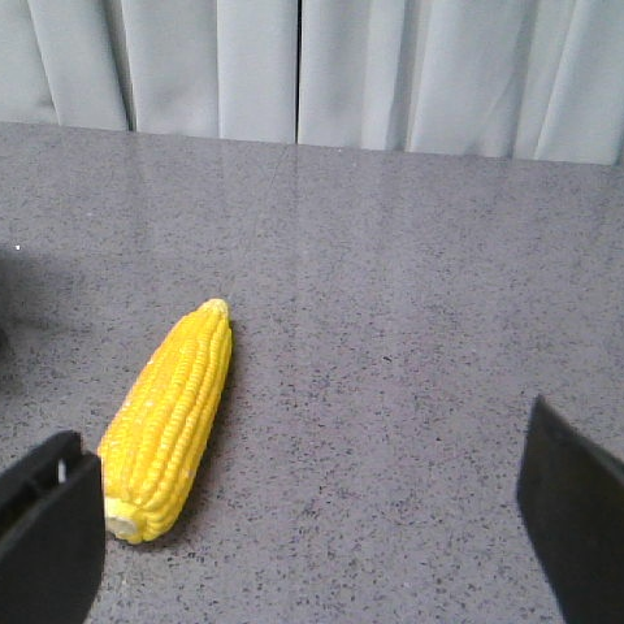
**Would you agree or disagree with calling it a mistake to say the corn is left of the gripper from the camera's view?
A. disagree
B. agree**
A

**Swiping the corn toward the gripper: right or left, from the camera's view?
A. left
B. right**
B

